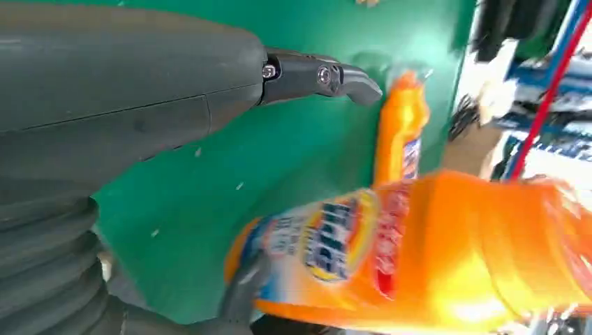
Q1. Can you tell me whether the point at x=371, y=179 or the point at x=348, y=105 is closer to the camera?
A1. That would be the point at x=348, y=105.

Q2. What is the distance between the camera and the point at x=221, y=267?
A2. 326 mm from the camera.

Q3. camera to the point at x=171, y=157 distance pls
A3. 239 mm or so.

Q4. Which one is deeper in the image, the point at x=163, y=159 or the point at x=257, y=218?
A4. The more distant is the point at x=257, y=218.

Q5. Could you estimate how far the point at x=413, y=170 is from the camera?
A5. Maybe 481 mm.

